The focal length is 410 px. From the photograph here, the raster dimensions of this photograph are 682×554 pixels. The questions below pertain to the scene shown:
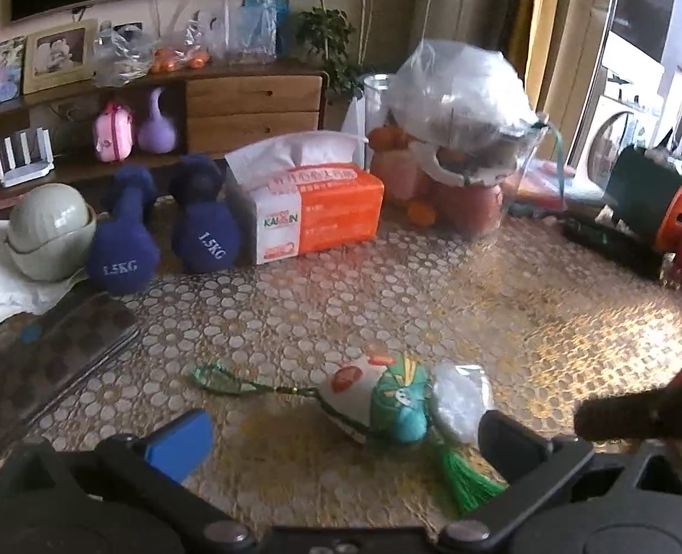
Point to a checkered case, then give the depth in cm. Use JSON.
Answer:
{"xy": [48, 360], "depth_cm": 21.9}

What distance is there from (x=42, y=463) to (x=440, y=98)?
1.263 feet

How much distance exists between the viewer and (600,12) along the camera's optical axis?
108.2 cm

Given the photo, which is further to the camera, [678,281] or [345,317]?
[678,281]

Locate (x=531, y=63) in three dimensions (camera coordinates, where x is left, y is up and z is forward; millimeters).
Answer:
(-684, 803, 1247)

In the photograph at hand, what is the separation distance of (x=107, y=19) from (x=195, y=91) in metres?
0.597

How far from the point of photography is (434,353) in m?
0.301

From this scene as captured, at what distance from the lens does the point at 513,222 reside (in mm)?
508

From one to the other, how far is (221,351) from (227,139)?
51.95 inches

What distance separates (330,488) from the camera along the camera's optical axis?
207 millimetres

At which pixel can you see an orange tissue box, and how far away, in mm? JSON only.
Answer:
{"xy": [313, 206], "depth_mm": 351}

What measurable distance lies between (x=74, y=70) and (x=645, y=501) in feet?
6.086

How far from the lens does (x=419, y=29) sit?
1.445 m

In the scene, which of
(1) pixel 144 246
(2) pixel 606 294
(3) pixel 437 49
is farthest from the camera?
(2) pixel 606 294

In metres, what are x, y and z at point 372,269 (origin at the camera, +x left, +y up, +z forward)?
(-0.029, 0.007, 0.381)

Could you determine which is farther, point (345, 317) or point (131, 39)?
point (131, 39)

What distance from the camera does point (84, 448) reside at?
200 millimetres

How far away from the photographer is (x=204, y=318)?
305 mm

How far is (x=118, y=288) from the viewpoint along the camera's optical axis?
11.79 inches
